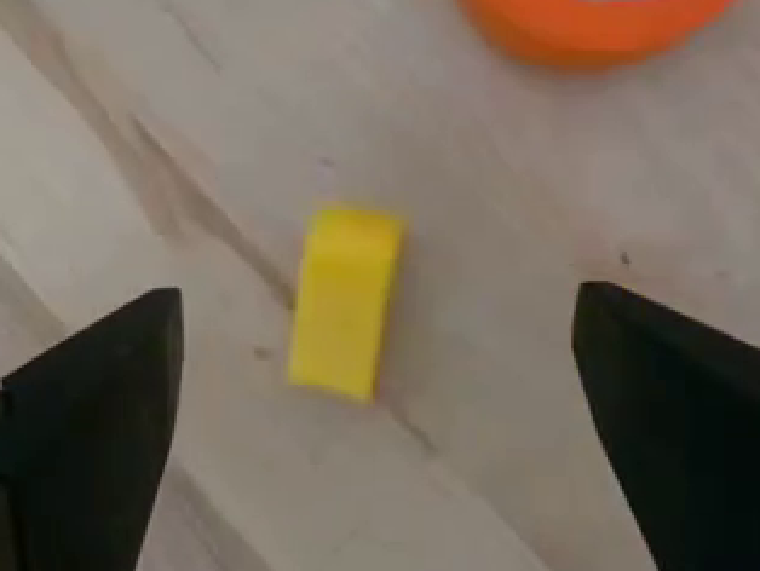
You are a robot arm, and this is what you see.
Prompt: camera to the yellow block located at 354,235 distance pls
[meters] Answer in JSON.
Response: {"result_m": 0.148}

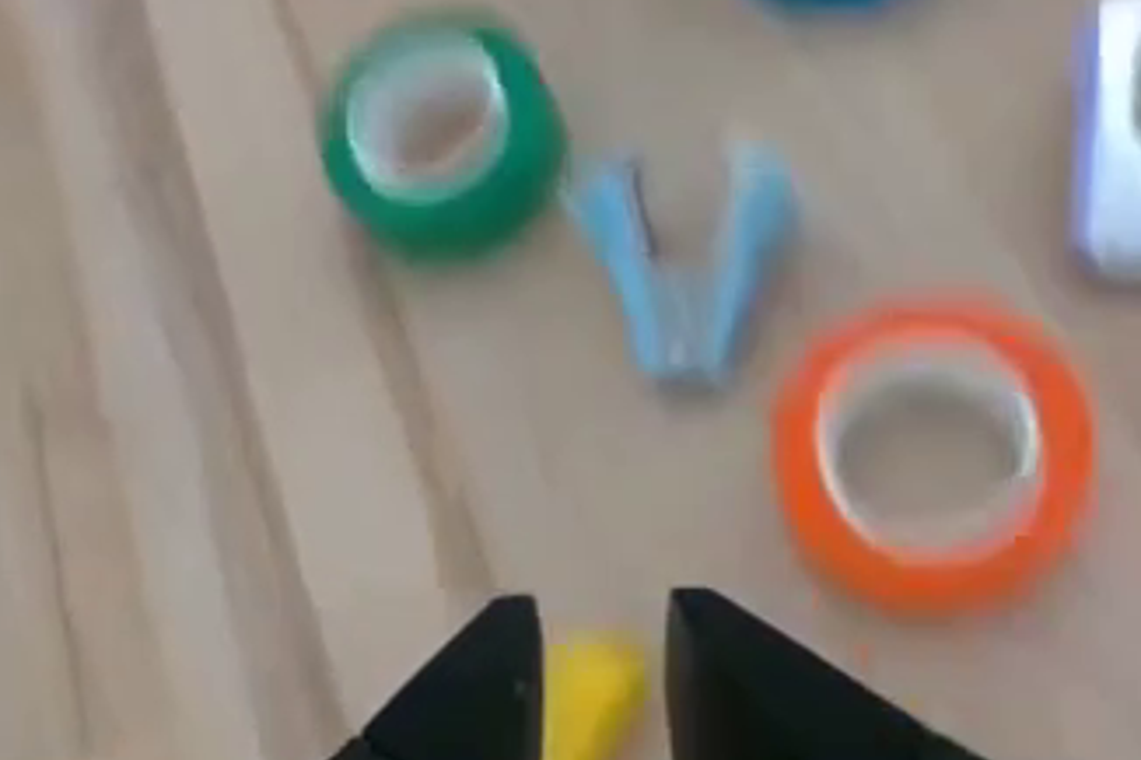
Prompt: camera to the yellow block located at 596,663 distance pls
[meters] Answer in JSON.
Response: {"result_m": 0.237}

